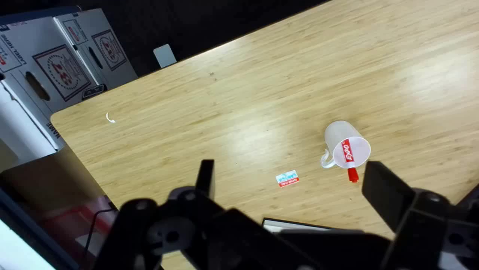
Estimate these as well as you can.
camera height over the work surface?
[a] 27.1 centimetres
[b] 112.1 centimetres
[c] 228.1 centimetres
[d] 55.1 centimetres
d
